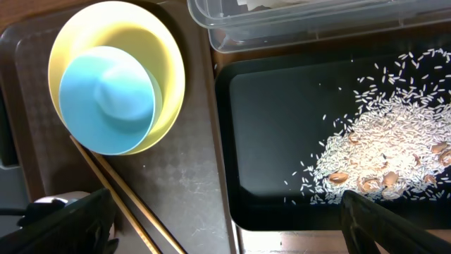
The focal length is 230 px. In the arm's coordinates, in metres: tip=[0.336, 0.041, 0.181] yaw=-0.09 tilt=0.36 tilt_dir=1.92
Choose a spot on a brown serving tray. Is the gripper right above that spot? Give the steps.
Brown serving tray: pixel (173, 173)
Where the gripper would land: (249, 139)
Offset right in the picture ≈ -0.100 m
Offset up in the picture ≈ -0.050 m
Picture right, in the arm's axes = (cos(yaw), sin(yaw)) = (cos(-0.09), sin(-0.09)) = (0.996, -0.090)
Picture up, in the arm's axes = (-sin(yaw), cos(yaw)) = (0.090, 0.996)
Move = offset right × picture right + offset up × picture up = -0.100 × (0.996, -0.090) + (-0.050) × (0.090, 0.996) = (-0.104, -0.041) m
Target = tip + move = (0.336, 0.041) + (-0.104, -0.041) = (0.232, 0.000) m
Length of the move = √((-0.104)² + (-0.041)²) = 0.112 m
Lined up (within 0.02 m)? 0.112 ≥ 0.02, so no
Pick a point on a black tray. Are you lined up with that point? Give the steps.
Black tray: pixel (275, 101)
Where the gripper would land: (249, 139)
Offset right in the picture ≈ 0.030 m
Offset up in the picture ≈ 0.045 m
Picture right, in the arm's axes = (cos(yaw), sin(yaw)) = (cos(-0.09), sin(-0.09)) = (0.996, -0.090)
Picture up, in the arm's axes = (-sin(yaw), cos(yaw)) = (0.090, 0.996)
Move = offset right × picture right + offset up × picture up = 0.030 × (0.996, -0.090) + 0.045 × (0.090, 0.996) = (0.034, 0.042) m
Target = tip + move = (0.336, 0.041) + (0.034, 0.042) = (0.370, 0.083) m
Length of the move = √(0.034² + 0.042²) = 0.054 m
Lined up (within 0.02 m)? 0.054 ≥ 0.02, so no
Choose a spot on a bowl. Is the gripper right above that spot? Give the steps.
Bowl: pixel (110, 94)
Where the gripper would land: (249, 139)
Offset right in the picture ≈ -0.182 m
Offset up in the picture ≈ 0.055 m
Picture right, in the arm's axes = (cos(yaw), sin(yaw)) = (cos(-0.09), sin(-0.09)) = (0.996, -0.090)
Picture up, in the arm's axes = (-sin(yaw), cos(yaw)) = (0.090, 0.996)
Move = offset right × picture right + offset up × picture up = -0.182 × (0.996, -0.090) + 0.055 × (0.090, 0.996) = (-0.176, 0.071) m
Target = tip + move = (0.336, 0.041) + (-0.176, 0.071) = (0.160, 0.112) m
Length of the move = √((-0.176)² + 0.071²) = 0.190 m
Lined up (within 0.02 m)? 0.190 ≥ 0.02, so no
